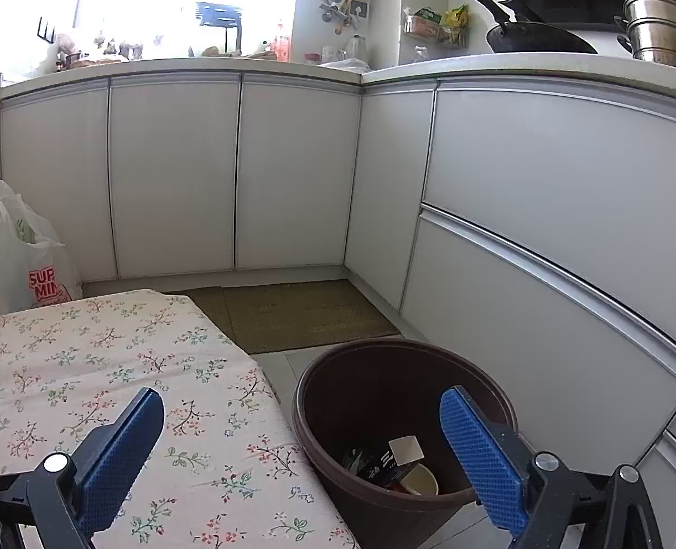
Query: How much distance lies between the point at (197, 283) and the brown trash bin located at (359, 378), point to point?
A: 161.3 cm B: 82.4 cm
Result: B
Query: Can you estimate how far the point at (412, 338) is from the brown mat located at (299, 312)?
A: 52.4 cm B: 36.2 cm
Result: B
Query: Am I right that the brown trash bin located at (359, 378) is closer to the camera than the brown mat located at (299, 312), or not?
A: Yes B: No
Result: A
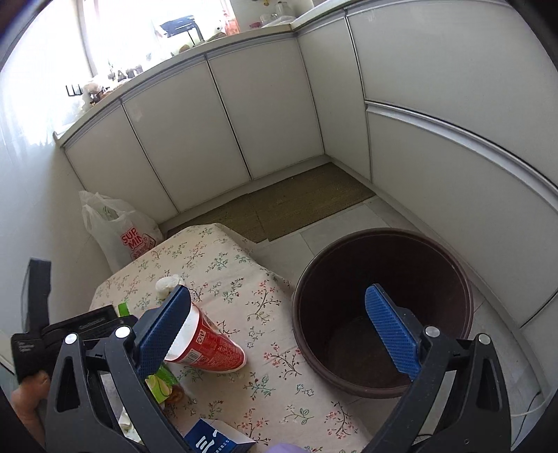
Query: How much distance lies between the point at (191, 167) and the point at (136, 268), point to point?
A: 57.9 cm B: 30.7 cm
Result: A
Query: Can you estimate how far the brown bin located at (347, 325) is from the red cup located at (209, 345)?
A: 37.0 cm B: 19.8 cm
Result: A
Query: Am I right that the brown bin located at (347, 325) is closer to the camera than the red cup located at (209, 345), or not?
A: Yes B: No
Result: B
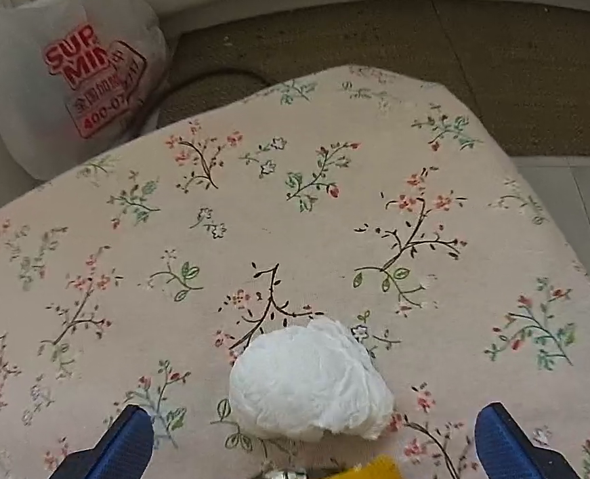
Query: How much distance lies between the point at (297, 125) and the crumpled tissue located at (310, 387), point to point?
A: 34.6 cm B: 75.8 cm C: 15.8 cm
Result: C
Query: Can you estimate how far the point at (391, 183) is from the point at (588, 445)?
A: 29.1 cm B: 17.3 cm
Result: B
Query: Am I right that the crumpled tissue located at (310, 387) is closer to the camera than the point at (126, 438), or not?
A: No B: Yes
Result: A
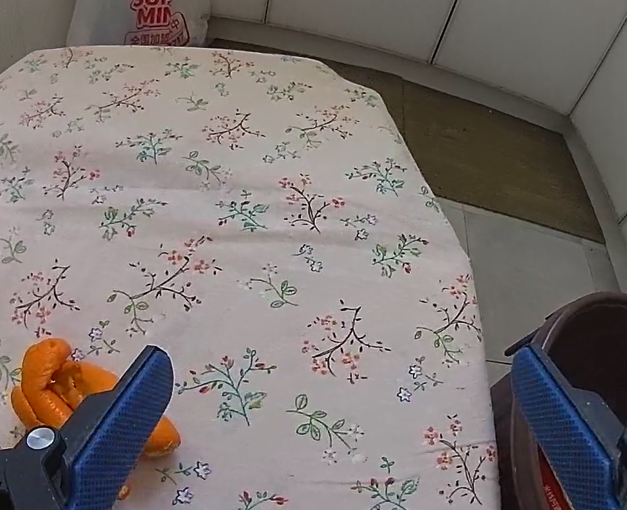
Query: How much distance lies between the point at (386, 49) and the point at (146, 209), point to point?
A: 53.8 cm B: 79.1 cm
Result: B
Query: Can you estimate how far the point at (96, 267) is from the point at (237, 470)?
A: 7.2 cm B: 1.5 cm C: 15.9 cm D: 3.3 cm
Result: C
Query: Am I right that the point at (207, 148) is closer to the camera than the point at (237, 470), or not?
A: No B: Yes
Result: A
